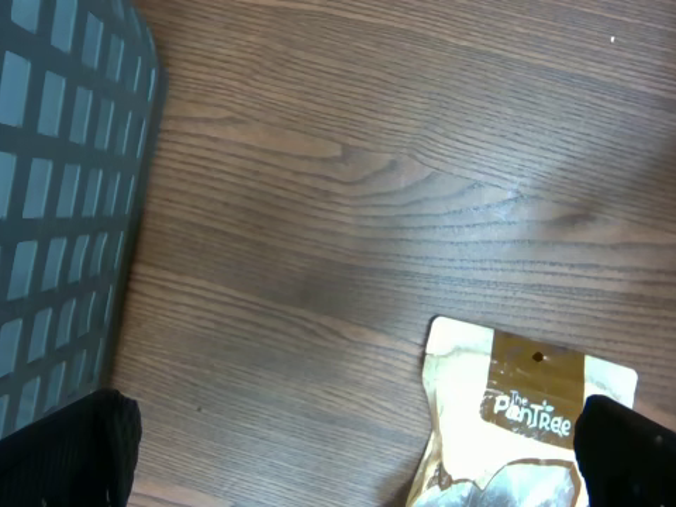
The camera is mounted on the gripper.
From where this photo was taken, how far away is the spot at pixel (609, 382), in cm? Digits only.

31.9

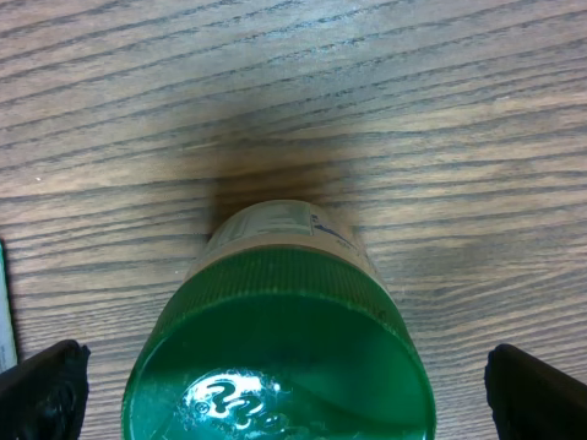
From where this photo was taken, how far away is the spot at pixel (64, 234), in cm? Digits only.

15.7

